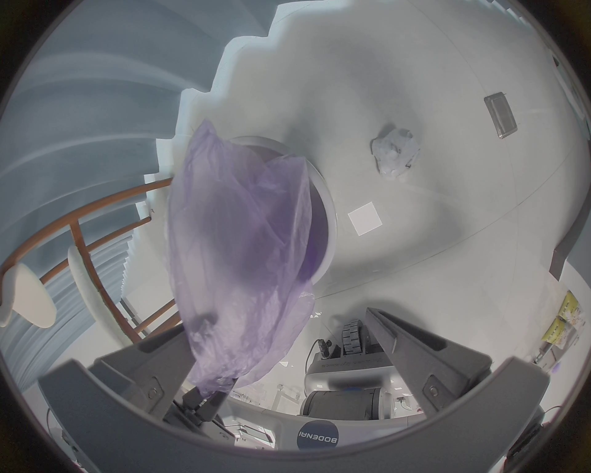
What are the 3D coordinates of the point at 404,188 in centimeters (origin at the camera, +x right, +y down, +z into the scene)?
(23.6, -10.7, 29.8)

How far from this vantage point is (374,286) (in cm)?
42.1

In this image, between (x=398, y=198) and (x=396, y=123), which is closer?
(x=396, y=123)

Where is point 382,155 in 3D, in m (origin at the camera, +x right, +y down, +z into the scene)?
(0.179, -0.168, 0.282)

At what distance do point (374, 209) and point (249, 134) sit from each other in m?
0.346

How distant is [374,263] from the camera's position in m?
0.392

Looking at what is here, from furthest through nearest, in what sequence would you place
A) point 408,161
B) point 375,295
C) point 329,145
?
point 375,295 > point 329,145 > point 408,161

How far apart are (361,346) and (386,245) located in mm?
314

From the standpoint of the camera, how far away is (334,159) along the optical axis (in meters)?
0.320

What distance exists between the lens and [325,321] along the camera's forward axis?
53.3 cm

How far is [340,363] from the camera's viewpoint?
36.7 centimetres

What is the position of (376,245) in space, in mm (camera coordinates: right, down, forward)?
(201, 19, 371)

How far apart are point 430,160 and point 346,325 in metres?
0.511

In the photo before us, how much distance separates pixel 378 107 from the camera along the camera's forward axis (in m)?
0.243

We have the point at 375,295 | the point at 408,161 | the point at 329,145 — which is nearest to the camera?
the point at 408,161

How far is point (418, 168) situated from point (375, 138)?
11.2cm

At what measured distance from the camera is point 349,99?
9.98 inches

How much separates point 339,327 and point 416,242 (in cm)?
39.4

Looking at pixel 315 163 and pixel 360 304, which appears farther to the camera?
pixel 360 304

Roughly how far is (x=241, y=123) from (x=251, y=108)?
4.4 centimetres

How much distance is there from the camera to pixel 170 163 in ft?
1.451

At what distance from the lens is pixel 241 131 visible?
34.1 cm

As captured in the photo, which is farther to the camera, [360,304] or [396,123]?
[360,304]
